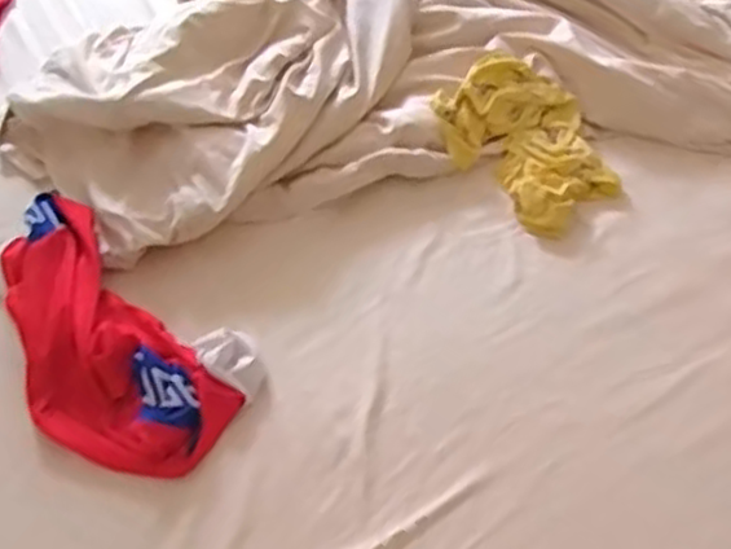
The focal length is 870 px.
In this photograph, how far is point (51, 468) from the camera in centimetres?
94.9

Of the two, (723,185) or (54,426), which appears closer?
(54,426)

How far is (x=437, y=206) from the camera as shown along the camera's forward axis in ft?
3.752

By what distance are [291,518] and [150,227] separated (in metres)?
0.405

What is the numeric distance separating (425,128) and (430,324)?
288 mm

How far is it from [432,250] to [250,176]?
0.817 ft

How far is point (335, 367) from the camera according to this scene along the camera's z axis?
100.2 centimetres

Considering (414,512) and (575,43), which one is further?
(575,43)

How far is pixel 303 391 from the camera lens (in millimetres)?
984

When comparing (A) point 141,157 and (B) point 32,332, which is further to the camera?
(A) point 141,157

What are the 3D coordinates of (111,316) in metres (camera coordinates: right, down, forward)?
(-0.295, 0.049, 1.011)

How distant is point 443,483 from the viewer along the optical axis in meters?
0.924

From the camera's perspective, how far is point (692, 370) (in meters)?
1.009

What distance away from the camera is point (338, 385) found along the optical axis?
3.244 ft

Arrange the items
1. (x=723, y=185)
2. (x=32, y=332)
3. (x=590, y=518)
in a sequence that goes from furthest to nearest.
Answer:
(x=723, y=185)
(x=32, y=332)
(x=590, y=518)

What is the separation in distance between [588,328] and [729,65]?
0.481m

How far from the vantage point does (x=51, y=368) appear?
0.980 m

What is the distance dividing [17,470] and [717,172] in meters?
0.948

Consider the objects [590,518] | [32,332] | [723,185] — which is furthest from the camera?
[723,185]

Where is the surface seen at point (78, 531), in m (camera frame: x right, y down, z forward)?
(-0.301, 0.269, 0.909)

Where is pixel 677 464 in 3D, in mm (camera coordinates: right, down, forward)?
(339, 206, 940)

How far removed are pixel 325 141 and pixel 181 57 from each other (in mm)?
223

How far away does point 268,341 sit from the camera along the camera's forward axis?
101.7 cm
